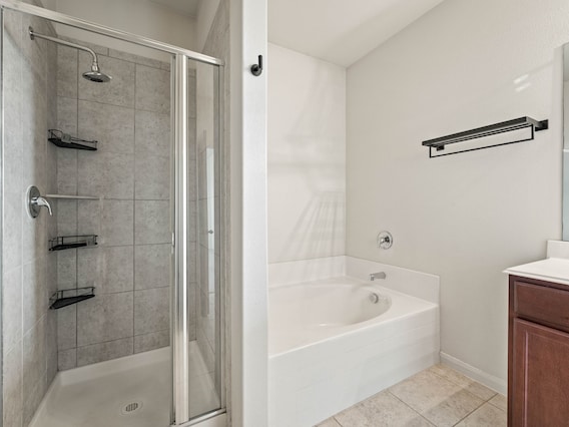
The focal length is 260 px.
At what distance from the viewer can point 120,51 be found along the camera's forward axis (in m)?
1.69

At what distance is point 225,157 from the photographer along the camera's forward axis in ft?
4.45

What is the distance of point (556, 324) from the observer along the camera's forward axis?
1.03 m

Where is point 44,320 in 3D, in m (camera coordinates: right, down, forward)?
(-1.41, 0.63, 1.47)

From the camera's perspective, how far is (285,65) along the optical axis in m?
2.33

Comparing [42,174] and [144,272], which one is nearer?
[42,174]

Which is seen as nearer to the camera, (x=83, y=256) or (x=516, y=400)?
(x=516, y=400)

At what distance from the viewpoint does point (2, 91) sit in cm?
104

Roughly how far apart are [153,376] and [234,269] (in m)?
1.30

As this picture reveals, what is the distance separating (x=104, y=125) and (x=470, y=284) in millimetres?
2758

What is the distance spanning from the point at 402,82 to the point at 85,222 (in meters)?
2.65

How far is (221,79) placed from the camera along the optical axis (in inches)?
54.6

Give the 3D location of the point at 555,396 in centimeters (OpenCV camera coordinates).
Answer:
(106, 72, 102)

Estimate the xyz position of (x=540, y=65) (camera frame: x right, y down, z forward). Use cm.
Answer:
(140, -81, 143)

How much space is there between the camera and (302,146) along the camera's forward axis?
2416 mm

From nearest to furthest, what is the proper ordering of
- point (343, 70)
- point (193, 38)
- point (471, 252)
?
point (471, 252) < point (193, 38) < point (343, 70)

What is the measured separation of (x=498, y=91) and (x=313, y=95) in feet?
4.61

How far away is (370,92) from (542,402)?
233cm

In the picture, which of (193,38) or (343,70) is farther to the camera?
(343,70)

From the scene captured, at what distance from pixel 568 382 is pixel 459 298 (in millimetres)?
793

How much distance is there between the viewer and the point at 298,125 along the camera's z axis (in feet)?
7.85

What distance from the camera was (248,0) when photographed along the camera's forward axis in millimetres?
1160

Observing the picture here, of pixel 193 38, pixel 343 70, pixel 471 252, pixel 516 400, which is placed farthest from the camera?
pixel 343 70
